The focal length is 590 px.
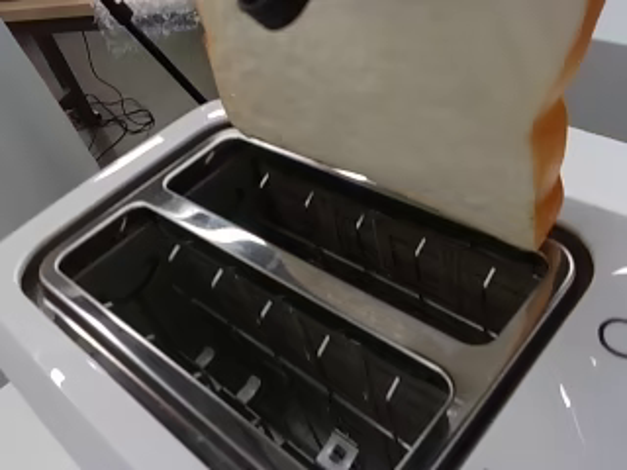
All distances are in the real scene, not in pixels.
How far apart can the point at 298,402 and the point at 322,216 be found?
71 millimetres

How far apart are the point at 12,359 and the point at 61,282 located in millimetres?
28

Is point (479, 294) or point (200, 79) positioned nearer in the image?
point (479, 294)

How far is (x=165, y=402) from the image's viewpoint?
156 millimetres

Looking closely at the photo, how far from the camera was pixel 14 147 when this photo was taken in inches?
43.30

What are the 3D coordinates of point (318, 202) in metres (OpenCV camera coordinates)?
(0.001, -0.012, 0.227)

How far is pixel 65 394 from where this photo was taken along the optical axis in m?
0.163

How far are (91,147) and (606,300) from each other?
2274 millimetres

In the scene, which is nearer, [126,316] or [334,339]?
[334,339]

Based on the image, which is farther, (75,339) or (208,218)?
(208,218)

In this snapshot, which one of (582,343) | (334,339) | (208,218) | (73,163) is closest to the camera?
(582,343)

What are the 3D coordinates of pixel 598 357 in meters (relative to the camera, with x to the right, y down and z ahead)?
(0.065, 0.028, 0.138)

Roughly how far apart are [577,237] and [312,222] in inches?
4.06

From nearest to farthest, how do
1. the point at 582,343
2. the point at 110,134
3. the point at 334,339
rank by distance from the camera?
the point at 582,343 → the point at 334,339 → the point at 110,134

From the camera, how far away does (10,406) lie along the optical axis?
463 millimetres

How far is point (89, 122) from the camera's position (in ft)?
7.486

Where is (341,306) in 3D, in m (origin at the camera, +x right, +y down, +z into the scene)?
(0.007, 0.020, 0.166)

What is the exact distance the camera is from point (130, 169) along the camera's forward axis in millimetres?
235

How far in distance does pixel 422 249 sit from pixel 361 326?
50 millimetres

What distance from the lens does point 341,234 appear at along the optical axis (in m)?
0.228

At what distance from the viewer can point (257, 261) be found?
0.188 m

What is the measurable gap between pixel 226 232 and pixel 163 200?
0.113ft

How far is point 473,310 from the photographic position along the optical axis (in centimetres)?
19.8
